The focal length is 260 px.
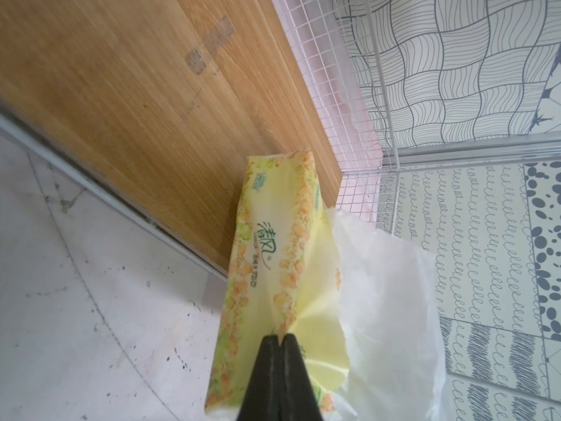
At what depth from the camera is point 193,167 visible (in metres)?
0.14

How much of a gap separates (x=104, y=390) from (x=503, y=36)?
565 millimetres

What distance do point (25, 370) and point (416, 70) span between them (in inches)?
21.95

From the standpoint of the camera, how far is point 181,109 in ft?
0.45

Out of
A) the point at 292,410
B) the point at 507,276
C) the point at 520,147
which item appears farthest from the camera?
the point at 520,147

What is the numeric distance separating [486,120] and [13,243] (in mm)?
675

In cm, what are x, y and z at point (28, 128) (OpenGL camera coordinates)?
(-9.3, 2.8, -9.2)

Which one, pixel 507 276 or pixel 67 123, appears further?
pixel 507 276

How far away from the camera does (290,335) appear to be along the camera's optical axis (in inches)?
3.60

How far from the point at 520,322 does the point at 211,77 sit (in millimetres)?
593

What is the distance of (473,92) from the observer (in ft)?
1.50

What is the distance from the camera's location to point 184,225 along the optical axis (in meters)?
0.14

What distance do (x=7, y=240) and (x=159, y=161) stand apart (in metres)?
0.06

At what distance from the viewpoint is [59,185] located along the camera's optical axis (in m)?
0.10

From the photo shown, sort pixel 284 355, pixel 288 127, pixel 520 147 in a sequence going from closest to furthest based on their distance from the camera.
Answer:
pixel 284 355 → pixel 288 127 → pixel 520 147

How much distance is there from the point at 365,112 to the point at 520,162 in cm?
34.9

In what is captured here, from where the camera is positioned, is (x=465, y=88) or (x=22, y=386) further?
(x=465, y=88)

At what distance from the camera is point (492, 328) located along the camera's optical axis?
45.8 centimetres

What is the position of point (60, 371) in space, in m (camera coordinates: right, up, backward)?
(-0.092, -0.063, -0.107)

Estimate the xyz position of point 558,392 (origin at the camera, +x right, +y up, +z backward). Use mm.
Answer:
(418, -256, -395)

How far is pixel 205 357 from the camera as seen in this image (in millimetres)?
171

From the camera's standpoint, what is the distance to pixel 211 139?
0.510 feet

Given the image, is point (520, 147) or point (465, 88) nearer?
point (465, 88)
